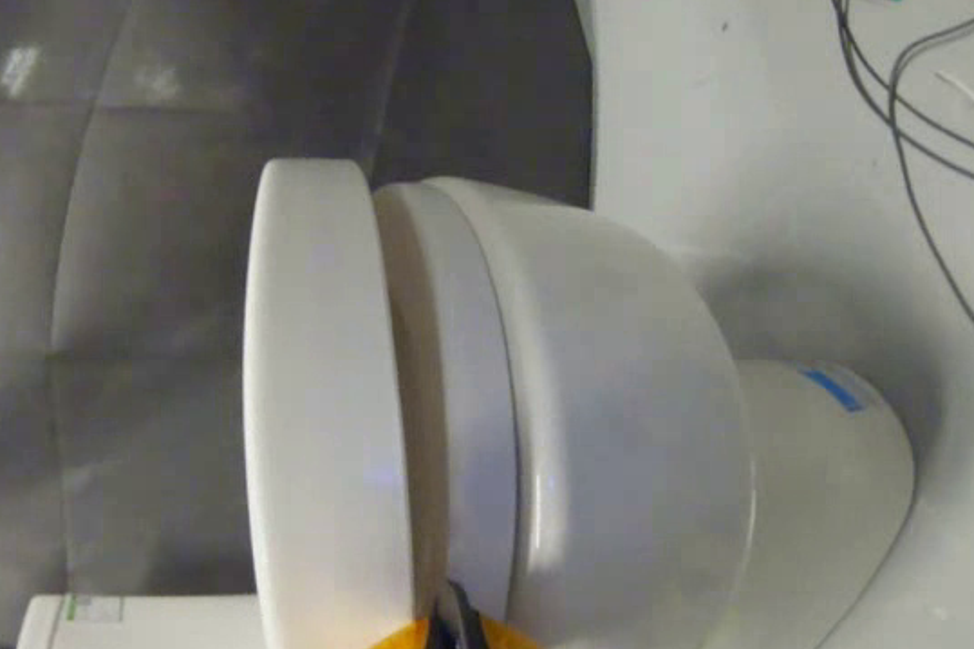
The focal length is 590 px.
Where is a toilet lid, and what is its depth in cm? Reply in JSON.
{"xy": [326, 566], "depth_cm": 12.9}
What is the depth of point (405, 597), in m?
0.133
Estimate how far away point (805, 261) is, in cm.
42.8
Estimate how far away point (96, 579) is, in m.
0.644
